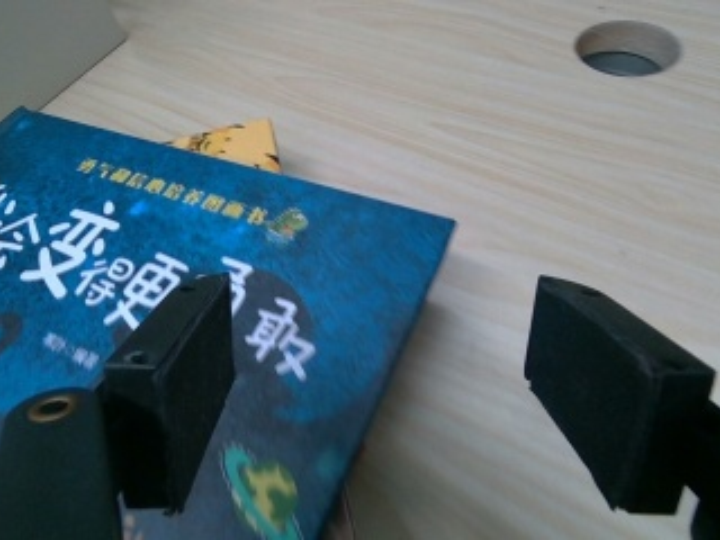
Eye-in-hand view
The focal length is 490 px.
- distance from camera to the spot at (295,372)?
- 4.7 inches.
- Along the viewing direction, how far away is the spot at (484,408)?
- 6.4 inches.
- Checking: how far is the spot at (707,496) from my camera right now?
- 2.7 inches.
